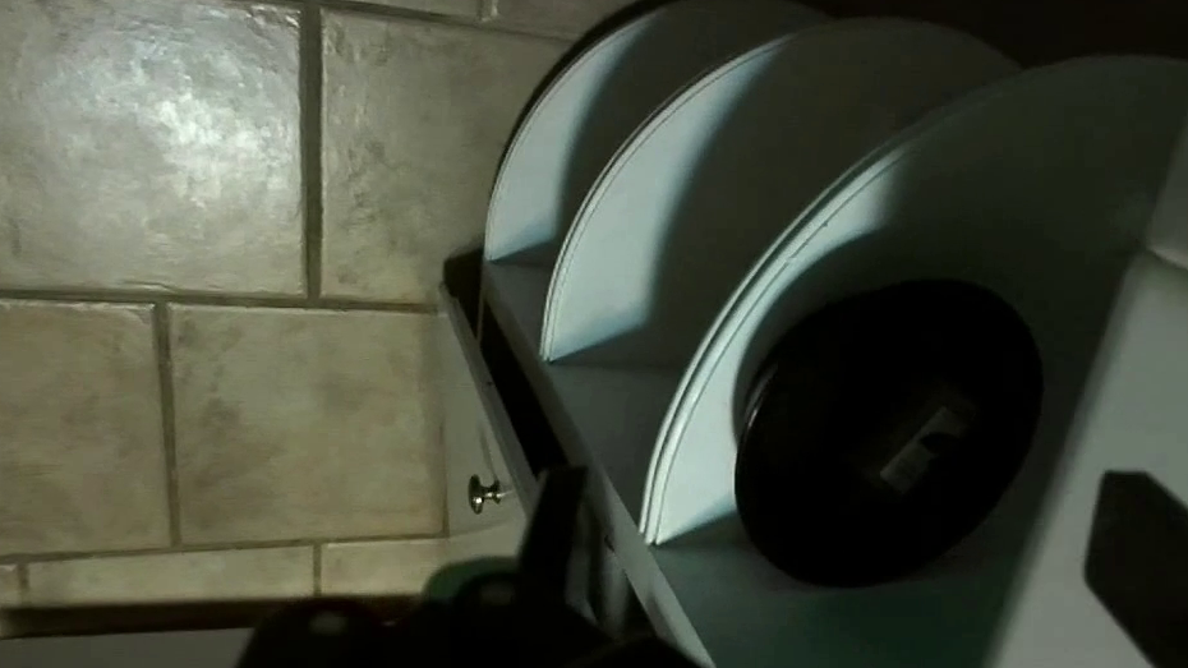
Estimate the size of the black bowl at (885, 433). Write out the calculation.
Physical size ≈ 17.2 cm
Opposite edges: (870, 586), (905, 282)
Apparent size = √((905 - 870)² + (586 - 282)²) = 306 px
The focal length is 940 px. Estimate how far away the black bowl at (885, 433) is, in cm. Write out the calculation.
Distance = focal length · physical size / apparent size = 940 · 17.2 / 306 = 52.8 cm
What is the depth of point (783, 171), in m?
0.749
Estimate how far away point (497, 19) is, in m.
0.947
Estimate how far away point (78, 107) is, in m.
0.864
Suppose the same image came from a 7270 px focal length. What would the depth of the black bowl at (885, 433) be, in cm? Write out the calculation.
Distance = focal length · physical size / apparent size = 7270 · 17.2 / 306 = 408.6 cm
